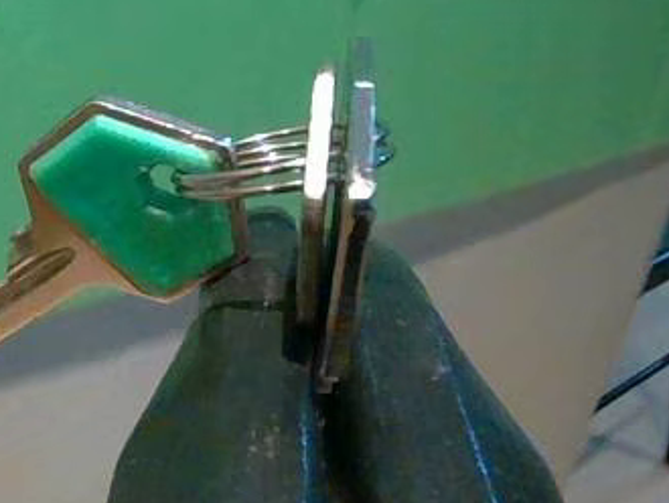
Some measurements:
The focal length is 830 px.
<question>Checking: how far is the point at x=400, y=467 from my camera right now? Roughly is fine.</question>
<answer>7 centimeters</answer>
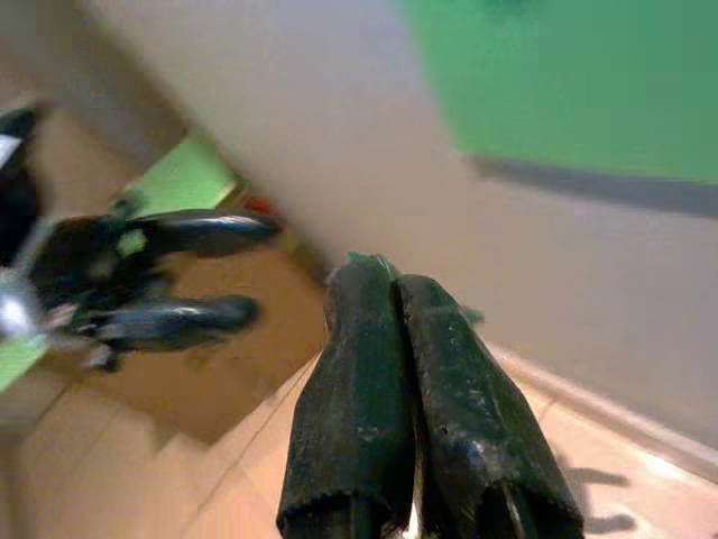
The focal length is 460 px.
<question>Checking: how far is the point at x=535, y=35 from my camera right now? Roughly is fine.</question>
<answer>25 centimeters</answer>
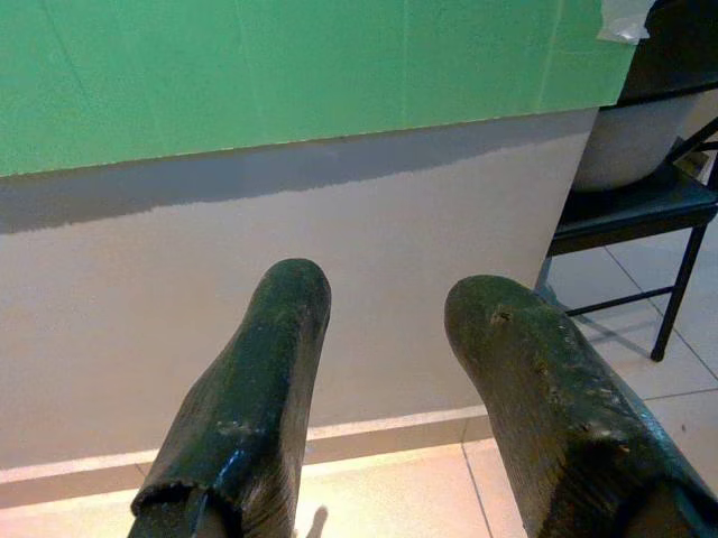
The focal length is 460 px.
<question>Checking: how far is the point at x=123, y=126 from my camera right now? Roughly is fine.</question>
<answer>36 centimeters</answer>
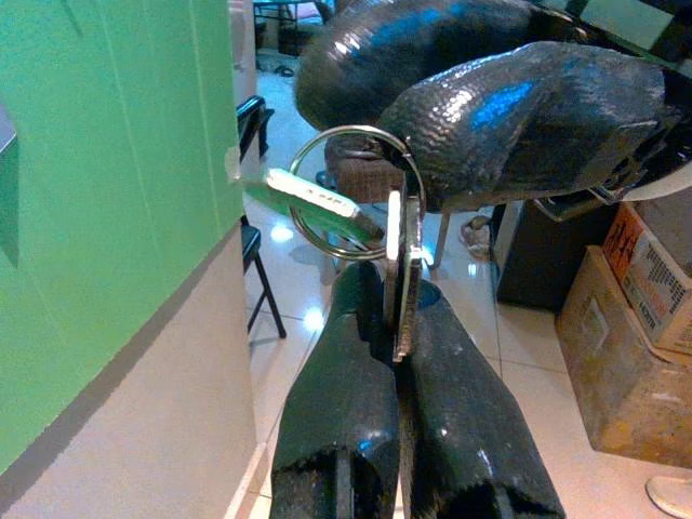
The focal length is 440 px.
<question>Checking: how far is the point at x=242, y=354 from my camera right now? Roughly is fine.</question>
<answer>75 centimeters</answer>
